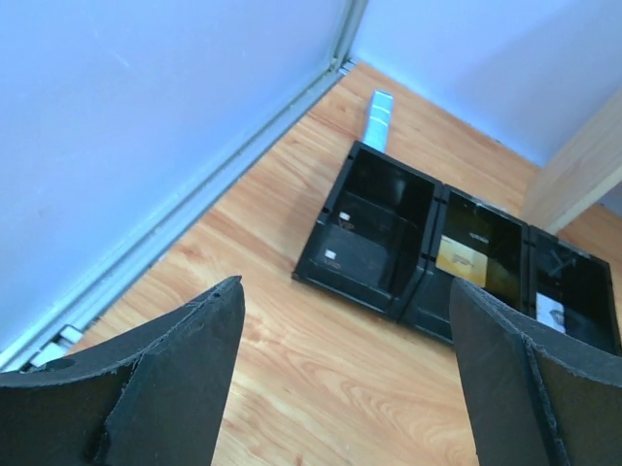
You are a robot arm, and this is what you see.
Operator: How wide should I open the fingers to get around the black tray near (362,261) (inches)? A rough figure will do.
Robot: 5 inches
